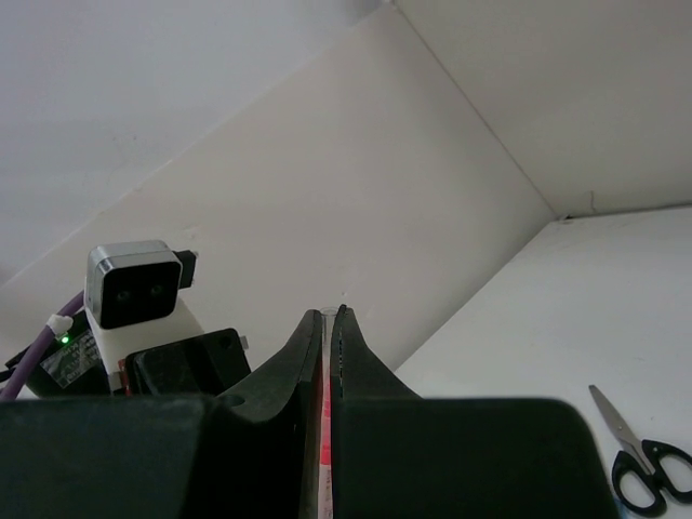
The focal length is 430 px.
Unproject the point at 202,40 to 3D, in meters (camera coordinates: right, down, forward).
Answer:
(-0.265, -0.404, 0.771)

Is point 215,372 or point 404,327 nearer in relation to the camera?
point 215,372

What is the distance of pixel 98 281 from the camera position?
0.215m

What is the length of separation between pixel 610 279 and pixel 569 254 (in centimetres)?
13.7

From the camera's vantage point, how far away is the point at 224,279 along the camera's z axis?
2.509ft

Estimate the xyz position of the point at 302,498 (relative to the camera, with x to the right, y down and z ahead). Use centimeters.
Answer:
(-0.7, 3.8, 6.8)

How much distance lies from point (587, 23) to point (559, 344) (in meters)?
0.432

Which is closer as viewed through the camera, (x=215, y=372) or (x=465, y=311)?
(x=215, y=372)

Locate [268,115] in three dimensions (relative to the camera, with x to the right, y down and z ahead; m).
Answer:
(-0.146, -0.272, 0.786)

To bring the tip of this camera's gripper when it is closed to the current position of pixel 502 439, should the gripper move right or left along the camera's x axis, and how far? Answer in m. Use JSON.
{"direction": "right", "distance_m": 0.017}

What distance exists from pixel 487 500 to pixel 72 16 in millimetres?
953

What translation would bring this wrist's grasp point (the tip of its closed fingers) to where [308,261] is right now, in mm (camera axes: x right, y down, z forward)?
(-68, -22, 649)

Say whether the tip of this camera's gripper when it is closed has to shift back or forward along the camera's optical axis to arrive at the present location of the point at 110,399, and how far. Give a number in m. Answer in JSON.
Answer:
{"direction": "back", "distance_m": 0.115}

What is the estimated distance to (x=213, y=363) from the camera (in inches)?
9.15

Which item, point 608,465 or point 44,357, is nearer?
point 44,357

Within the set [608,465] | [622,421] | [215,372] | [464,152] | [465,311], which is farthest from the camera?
[464,152]

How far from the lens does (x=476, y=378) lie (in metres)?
0.612

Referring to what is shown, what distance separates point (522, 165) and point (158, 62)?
73.0 cm

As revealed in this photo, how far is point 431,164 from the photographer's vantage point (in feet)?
2.798

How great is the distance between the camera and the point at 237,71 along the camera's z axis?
0.783 m

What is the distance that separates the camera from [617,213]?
76.1 cm

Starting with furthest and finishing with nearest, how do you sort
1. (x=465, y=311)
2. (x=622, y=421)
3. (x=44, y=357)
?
(x=465, y=311)
(x=622, y=421)
(x=44, y=357)

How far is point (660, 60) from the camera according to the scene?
52.5cm

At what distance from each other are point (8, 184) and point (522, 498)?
0.897 m

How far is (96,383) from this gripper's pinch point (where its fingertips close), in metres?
0.200

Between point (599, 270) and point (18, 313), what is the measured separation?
91.3cm

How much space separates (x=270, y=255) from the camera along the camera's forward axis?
78.3 centimetres
